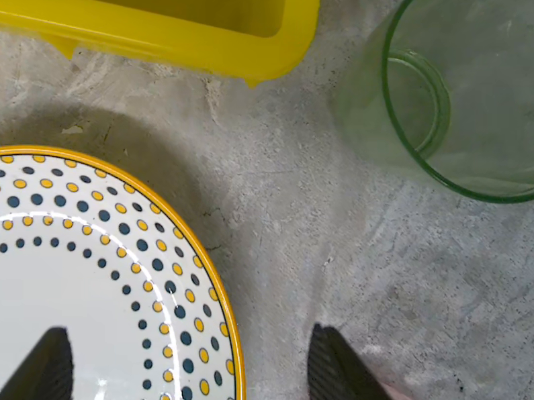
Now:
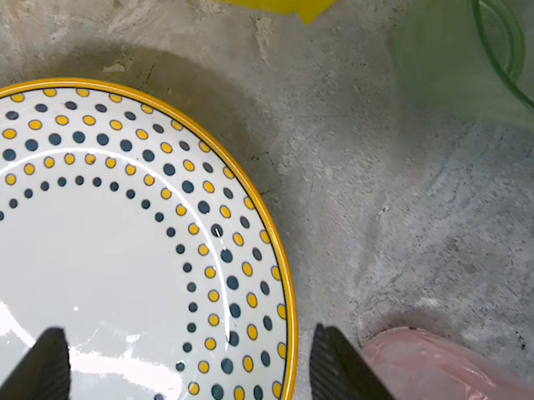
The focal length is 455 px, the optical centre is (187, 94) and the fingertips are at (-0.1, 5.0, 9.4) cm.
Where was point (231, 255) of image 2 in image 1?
[184, 311]
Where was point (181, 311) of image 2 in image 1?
[137, 368]
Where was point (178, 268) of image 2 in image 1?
[134, 325]
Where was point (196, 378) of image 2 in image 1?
out of view
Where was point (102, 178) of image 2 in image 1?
[59, 239]
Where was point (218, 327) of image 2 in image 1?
[173, 384]
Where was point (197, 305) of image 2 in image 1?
[152, 361]
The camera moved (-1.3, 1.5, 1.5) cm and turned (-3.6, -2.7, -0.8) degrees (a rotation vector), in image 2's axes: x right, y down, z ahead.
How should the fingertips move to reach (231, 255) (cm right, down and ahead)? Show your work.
Same point in image 1: (184, 311)
Lens distortion: small
Corrected for the turn = (184, 311) rotated by (3.6, 2.7, 0.8) degrees = (202, 277)
Parallax in x = 202 − 231 = -29 px
Pixels from centre = 202 − 187 = 15 px
Depth = (focal length × move right − pixels from centre × move ahead) / parallax = (455 × (-1.3) − 15 × 1.5) / (-29) = (-591.5 − 22.5) / (-29) = -614 / (-29) = 21.2 cm
Right of the camera ≈ 2.1 cm
Down from the camera ≈ 7.1 cm
Offset = (right, down, depth) − fingertips = (2.1, 7.1, 21.2) − (-0.1, 5.0, 9.4) = (2.2, 2.1, 11.8) cm
Between the fingers? no
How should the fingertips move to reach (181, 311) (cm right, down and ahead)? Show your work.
Same point in image 1: (137, 368)
Lens distortion: small
Corrected for the turn = (137, 368) rotated by (3.6, 2.7, 0.8) degrees = (156, 329)
Parallax in x = 156 − 181 = -25 px
Pixels from centre = 156 − 187 = -31 px
Depth = (focal length × move right − pixels from centre × move ahead) / parallax = (455 × (-1.3) − (-31) × 1.5) / (-25) = (-591.5 − (-46.5)) / (-25) = -545 / (-25) = 21.8 cm
Right of the camera ≈ -0.3 cm
Down from the camera ≈ 9.8 cm
Offset = (right, down, depth) − fingertips = (-0.3, 9.8, 21.8) − (-0.1, 5.0, 9.4) = (-0.2, 4.8, 12.4) cm
Between the fingers? no
